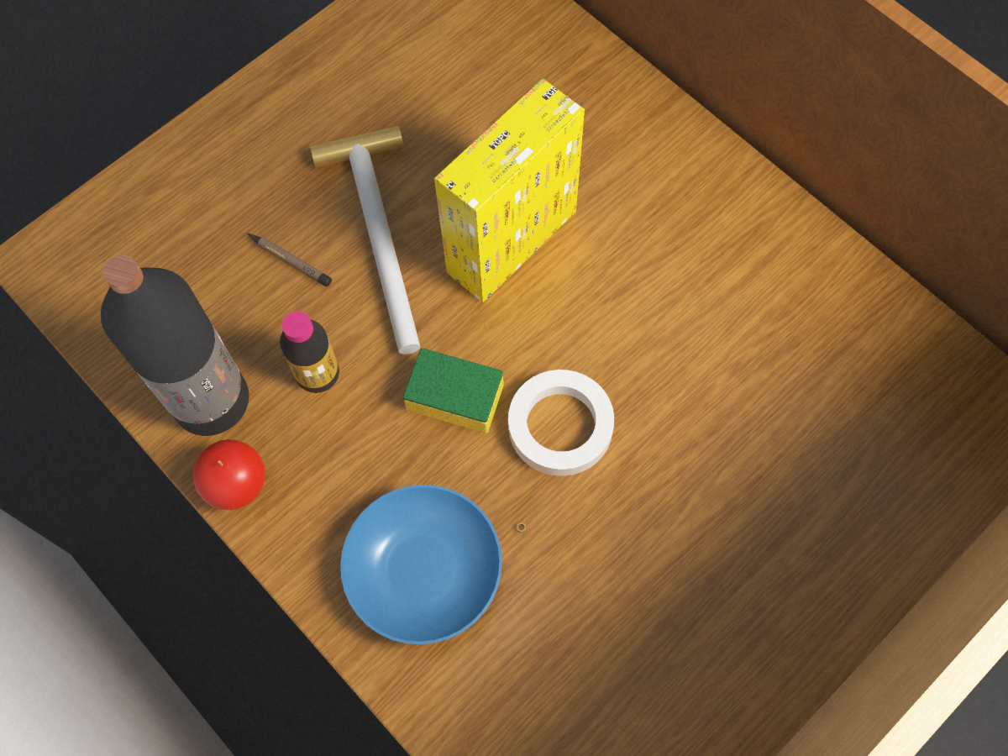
Which one is closer to the lens, the bottle seen at x=172, y=346 or the hammer seen at x=375, y=221, in this image? Use a full sentence. Answer: Checking the bottle seen at x=172, y=346 against the hammer seen at x=375, y=221, the one with less depth is the bottle.
What is the depth value of the box seen at x=511, y=189? Answer in m. Roughly is fine. Use a full sentence. Answer: The box seen at x=511, y=189 has a depth from the camera of 1.2 m.
From where this photo was taken, how far away is pixel x=401, y=281? Answer in m. Roughly is fine. Use a full sentence. Answer: The estimated depth of pixel x=401, y=281 from the camera is 1.3 m.
Report the depth value at pixel x=895, y=691. Answer in m. Roughly is fine. Tell me briefly. Answer: Pixel x=895, y=691 appears at a camera distance of 0.8 m.
